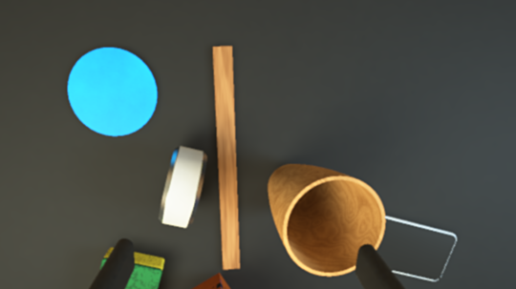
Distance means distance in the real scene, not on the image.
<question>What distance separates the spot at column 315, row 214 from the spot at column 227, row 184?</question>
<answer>Roughly 110 mm</answer>
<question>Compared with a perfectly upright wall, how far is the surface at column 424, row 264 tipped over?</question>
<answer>Roughly 90 degrees</answer>
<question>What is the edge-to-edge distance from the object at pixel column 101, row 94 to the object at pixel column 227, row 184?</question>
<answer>Roughly 66 mm</answer>
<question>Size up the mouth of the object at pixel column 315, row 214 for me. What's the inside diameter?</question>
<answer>Roughly 84 mm</answer>
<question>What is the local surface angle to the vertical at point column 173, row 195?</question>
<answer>Roughly 88 degrees</answer>
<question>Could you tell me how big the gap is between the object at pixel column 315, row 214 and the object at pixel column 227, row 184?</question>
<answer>Roughly 38 mm</answer>
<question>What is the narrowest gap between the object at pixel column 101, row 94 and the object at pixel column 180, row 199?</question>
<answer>Roughly 48 mm</answer>
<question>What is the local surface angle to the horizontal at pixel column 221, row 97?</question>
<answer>Roughly 1 degree</answer>
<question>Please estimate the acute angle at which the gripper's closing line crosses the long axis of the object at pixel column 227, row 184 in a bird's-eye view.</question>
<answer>Roughly 86 degrees</answer>
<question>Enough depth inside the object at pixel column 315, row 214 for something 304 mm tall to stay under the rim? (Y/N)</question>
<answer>N</answer>
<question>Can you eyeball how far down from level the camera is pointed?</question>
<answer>Roughly 78 degrees</answer>
